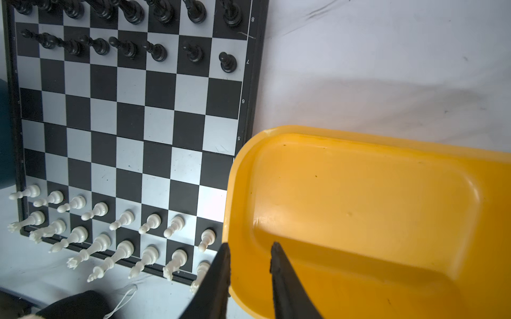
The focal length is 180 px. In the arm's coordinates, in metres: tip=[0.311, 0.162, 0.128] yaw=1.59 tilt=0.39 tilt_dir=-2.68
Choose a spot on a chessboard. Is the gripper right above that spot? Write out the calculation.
Chessboard: at (132, 131)
Where the gripper would land: (264, 186)
Gap right in the image ≈ -0.150 m
Gap up in the image ≈ 0.059 m
Image right, in the arm's axes = (cos(yaw), sin(yaw)) = (cos(1.59), sin(1.59)) = (-0.019, 1.000)
Image up, in the arm's axes = (-sin(yaw), cos(yaw)) = (-1.000, -0.019)
Move = gap right · image right + gap up · image up = -0.150 · (-0.019, 1.000) + 0.059 · (-1.000, -0.019) = (-0.056, -0.151) m
Target = tip + move = (0.311, 0.162) + (-0.056, -0.151) = (0.255, 0.011) m
Distance to move = √((-0.056)² + (-0.151)²) = 0.161 m
Lined up (within 0.02 m)? 0.161 ≥ 0.02, so no
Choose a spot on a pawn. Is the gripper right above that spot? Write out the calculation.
Pawn: at (157, 50)
Where the gripper would land: (264, 186)
Gap right in the image ≈ -0.104 m
Gap up in the image ≈ 0.134 m
Image right, in the arm's axes = (cos(yaw), sin(yaw)) = (cos(1.59), sin(1.59)) = (-0.019, 1.000)
Image up, in the arm's axes = (-sin(yaw), cos(yaw)) = (-1.000, -0.019)
Move = gap right · image right + gap up · image up = -0.104 · (-0.019, 1.000) + 0.134 · (-1.000, -0.019) = (-0.132, -0.107) m
Target = tip + move = (0.311, 0.162) + (-0.132, -0.107) = (0.179, 0.055) m
Distance to move = √((-0.132)² + (-0.107)²) = 0.170 m
Lined up (within 0.02 m)? 0.170 ≥ 0.02, so no
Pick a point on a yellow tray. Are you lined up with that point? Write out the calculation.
Yellow tray: at (386, 215)
Where the gripper would land: (264, 186)
Gap right in the image ≈ 0.128 m
Gap up in the image ≈ -0.024 m
Image right, in the arm's axes = (cos(yaw), sin(yaw)) = (cos(1.59), sin(1.59)) = (-0.019, 1.000)
Image up, in the arm's axes = (-sin(yaw), cos(yaw)) = (-1.000, -0.019)
Move = gap right · image right + gap up · image up = 0.128 · (-0.019, 1.000) + (-0.024) · (-1.000, -0.019) = (0.022, 0.128) m
Target = tip + move = (0.311, 0.162) + (0.022, 0.128) = (0.333, 0.290) m
Distance to move = √(0.022² + 0.128²) = 0.130 m
Lined up (within 0.02 m)? 0.130 ≥ 0.02, so no
